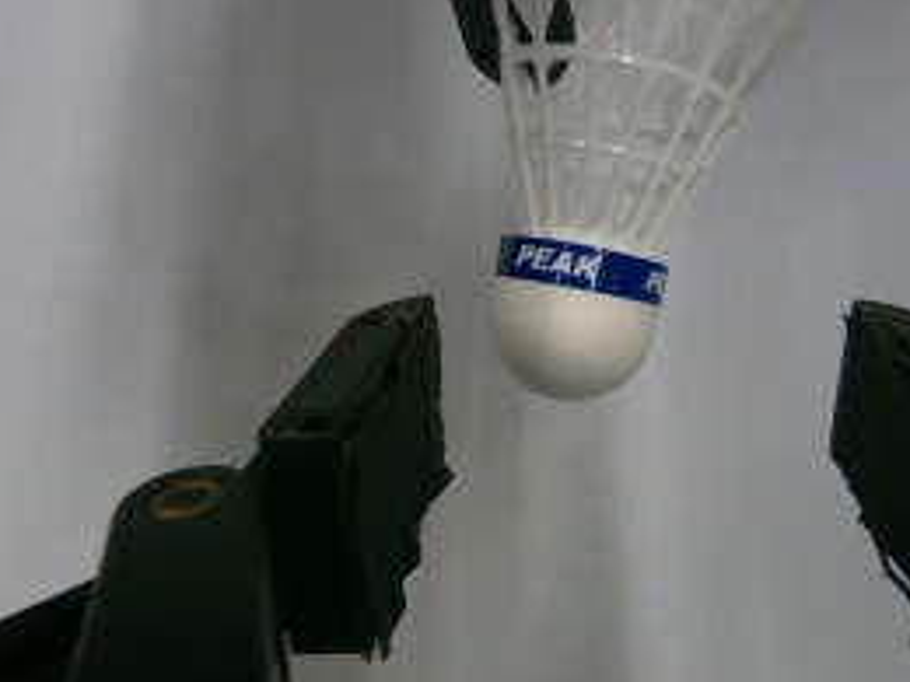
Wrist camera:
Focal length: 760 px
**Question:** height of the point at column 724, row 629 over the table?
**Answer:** 0.0 centimeters

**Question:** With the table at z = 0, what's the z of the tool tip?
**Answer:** 8.9 centimeters

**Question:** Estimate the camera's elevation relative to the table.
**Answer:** 20.1 centimeters

